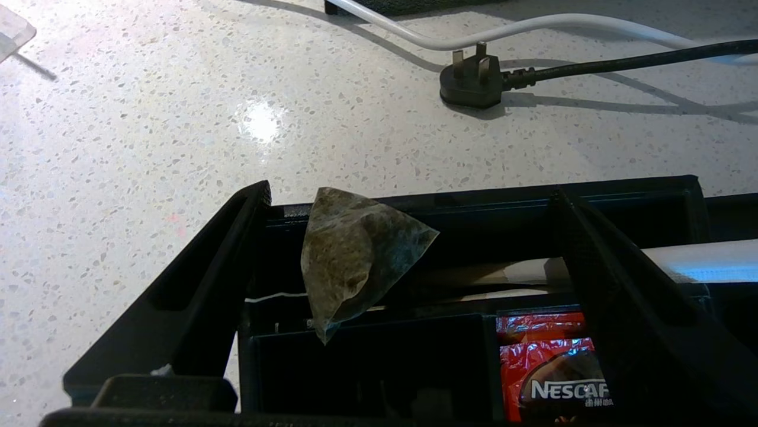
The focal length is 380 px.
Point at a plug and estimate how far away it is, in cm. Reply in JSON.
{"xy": [469, 77], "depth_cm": 21.9}
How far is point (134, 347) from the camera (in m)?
0.070
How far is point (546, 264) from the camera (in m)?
0.132
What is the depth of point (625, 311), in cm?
8.2
